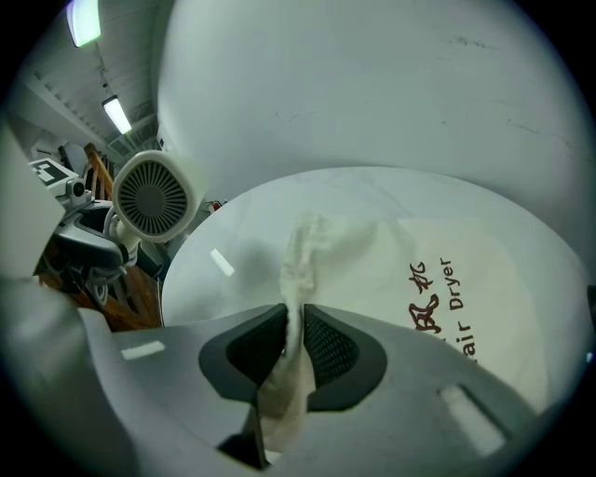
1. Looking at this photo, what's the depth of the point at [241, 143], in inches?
25.5 in
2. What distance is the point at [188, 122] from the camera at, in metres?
0.853 m
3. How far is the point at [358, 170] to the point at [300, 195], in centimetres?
17.6 cm
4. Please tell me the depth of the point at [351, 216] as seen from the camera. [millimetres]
223 mm
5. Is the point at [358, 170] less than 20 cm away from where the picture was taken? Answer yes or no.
No
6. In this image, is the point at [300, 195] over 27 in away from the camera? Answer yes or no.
No
